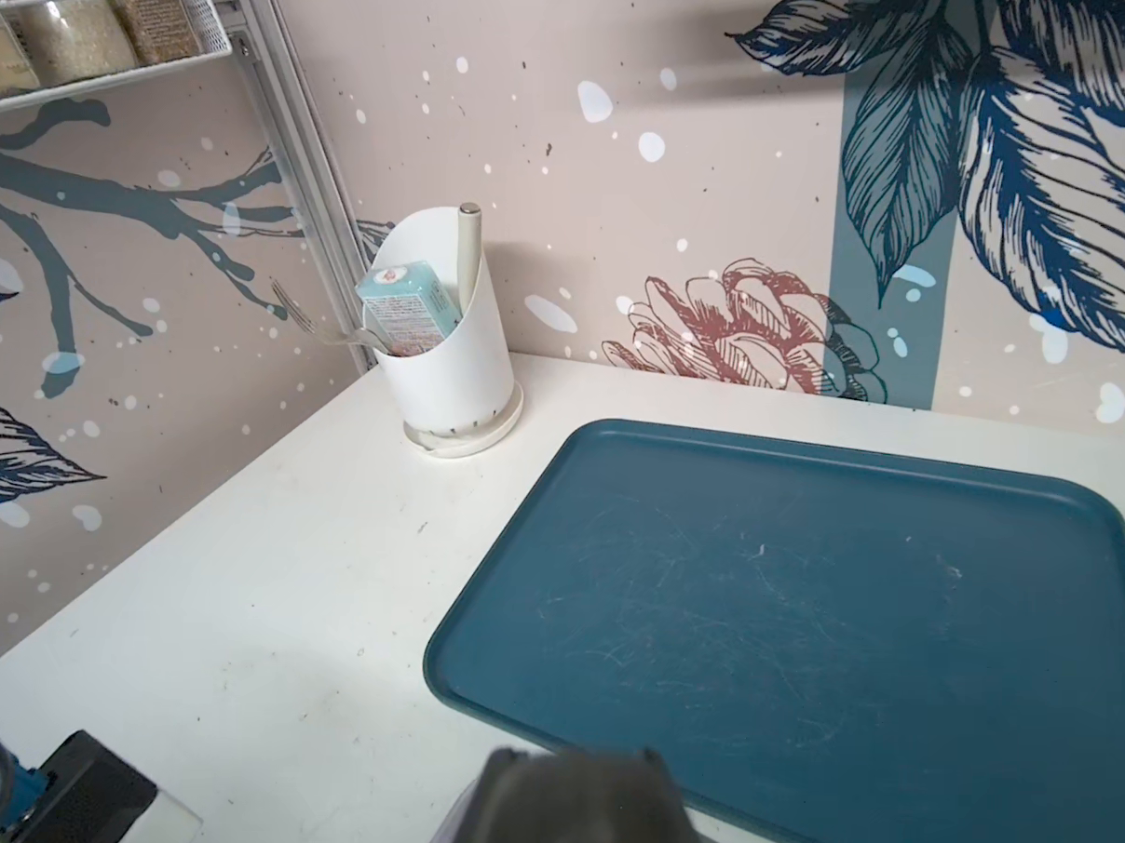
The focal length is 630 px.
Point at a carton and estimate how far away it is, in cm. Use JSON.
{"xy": [407, 317], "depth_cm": 52.3}
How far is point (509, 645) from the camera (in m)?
0.395
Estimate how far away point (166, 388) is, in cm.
62.2
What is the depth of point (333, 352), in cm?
78.1
